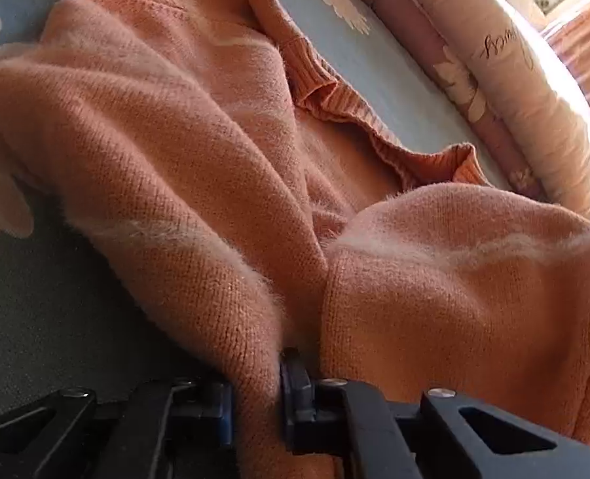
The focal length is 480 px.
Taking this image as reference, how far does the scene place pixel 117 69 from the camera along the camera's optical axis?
0.15 m

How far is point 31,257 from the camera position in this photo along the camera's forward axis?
150 mm

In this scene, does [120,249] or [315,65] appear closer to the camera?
[120,249]

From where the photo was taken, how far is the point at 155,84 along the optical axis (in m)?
0.15

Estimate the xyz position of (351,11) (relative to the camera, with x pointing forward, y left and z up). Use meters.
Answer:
(0.671, -0.088, 0.340)

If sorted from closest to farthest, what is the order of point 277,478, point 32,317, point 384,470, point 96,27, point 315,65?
point 384,470 → point 277,478 → point 32,317 → point 96,27 → point 315,65

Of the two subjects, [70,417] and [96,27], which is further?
[96,27]

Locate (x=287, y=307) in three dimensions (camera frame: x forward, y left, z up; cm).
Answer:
(14.5, 0.2, -2.0)

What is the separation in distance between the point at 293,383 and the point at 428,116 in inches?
23.58

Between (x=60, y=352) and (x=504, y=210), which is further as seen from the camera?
(x=504, y=210)

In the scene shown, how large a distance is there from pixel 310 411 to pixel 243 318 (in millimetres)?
34

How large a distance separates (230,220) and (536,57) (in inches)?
32.37

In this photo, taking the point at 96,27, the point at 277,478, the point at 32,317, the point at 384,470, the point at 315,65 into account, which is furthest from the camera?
the point at 315,65

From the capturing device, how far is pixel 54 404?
0.08m

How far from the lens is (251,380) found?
0.12 m

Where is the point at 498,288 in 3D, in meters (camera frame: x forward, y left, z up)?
(0.148, -0.066, -0.015)

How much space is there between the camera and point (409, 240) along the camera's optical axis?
0.17 metres

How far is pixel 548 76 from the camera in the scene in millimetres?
755

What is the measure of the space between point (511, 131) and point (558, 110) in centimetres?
9.9

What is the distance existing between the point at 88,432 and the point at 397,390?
3.63 inches

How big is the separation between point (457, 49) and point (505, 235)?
2.407 ft

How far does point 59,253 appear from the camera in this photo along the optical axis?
6.26 inches

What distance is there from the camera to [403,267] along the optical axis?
15.0cm
